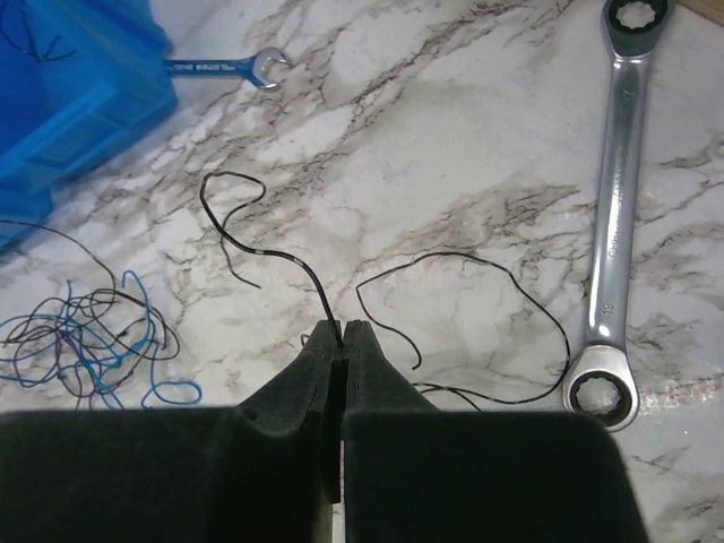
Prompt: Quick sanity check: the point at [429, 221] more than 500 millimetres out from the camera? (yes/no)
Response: No.

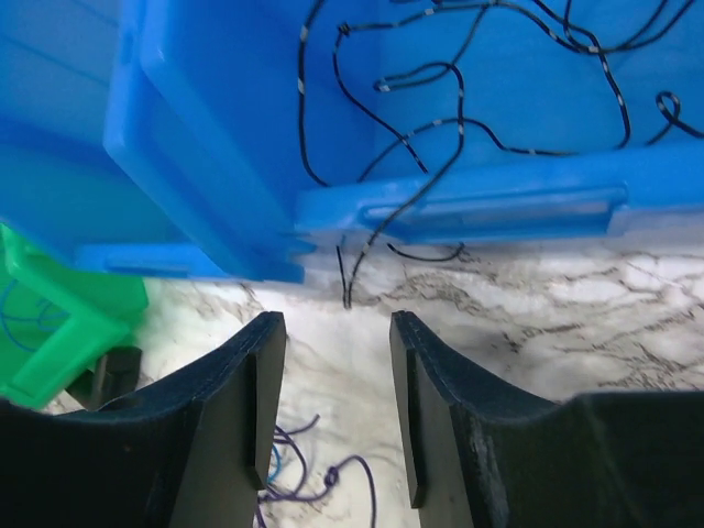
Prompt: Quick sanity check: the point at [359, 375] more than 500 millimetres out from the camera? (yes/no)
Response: No.

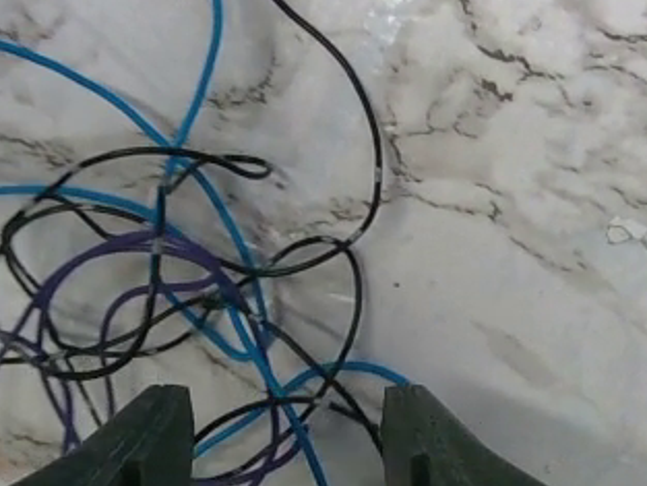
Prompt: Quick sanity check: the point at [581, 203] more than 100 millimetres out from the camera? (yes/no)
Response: Yes.

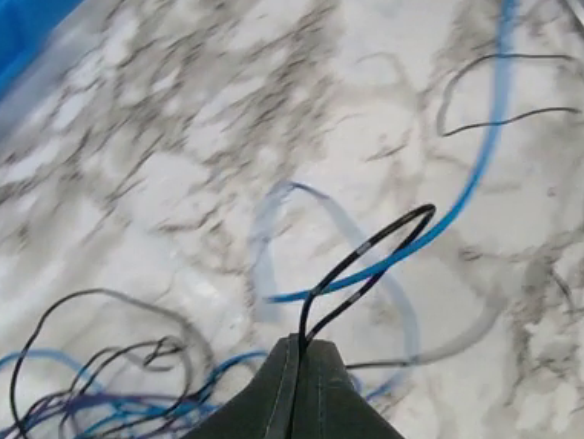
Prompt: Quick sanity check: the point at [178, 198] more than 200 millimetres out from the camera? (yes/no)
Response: Yes.

